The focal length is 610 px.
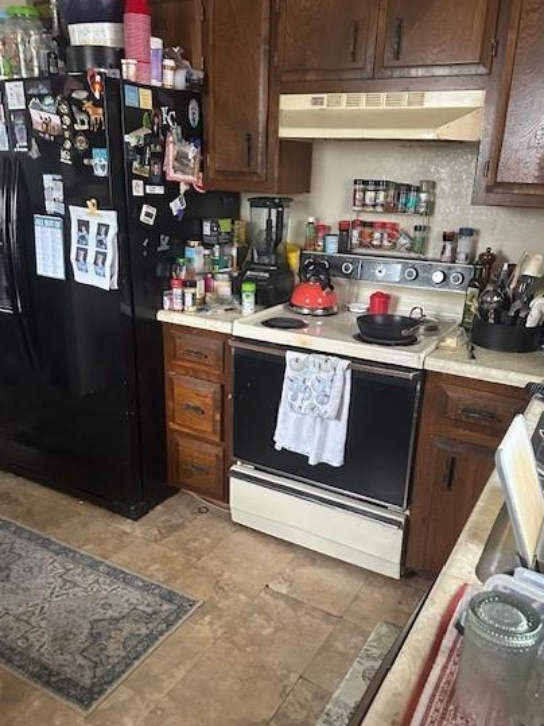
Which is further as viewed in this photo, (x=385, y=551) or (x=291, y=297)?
(x=291, y=297)

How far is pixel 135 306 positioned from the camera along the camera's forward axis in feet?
8.34

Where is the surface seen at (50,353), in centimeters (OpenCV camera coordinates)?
(-99, -4, 276)

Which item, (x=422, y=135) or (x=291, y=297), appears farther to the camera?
(x=291, y=297)

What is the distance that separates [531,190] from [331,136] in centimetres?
76

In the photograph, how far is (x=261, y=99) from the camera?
246 centimetres

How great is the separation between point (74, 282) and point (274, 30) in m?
1.26

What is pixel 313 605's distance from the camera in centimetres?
225

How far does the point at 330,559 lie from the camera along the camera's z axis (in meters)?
2.53

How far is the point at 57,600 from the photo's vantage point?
2.23m

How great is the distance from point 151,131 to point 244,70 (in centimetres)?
44

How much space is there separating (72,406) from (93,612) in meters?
0.96

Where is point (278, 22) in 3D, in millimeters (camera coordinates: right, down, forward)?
(24, -1283, 2361)

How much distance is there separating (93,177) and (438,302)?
4.90 ft

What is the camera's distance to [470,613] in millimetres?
735

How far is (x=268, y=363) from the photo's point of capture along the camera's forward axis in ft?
7.92

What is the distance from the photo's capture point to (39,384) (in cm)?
285

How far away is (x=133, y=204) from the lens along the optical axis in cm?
242

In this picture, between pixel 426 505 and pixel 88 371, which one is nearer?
pixel 426 505

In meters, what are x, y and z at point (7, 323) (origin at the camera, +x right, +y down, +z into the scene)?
(-1.22, -0.18, 2.85)

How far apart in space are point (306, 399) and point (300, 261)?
0.80 metres
